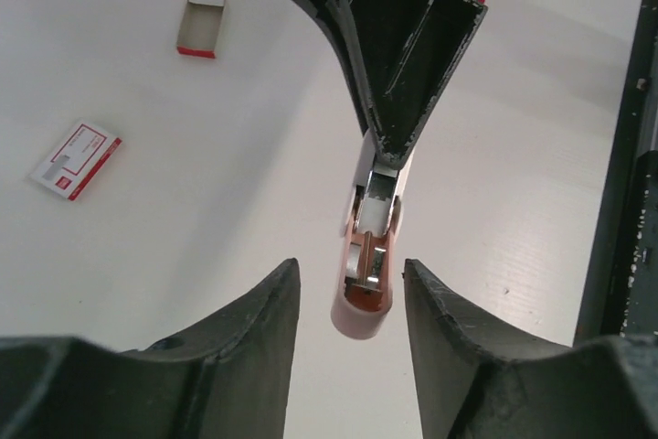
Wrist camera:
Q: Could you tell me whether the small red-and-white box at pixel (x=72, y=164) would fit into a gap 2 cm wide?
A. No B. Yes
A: A
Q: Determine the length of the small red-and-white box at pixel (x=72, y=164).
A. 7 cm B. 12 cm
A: A
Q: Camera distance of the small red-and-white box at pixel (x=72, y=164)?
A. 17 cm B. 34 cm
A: B
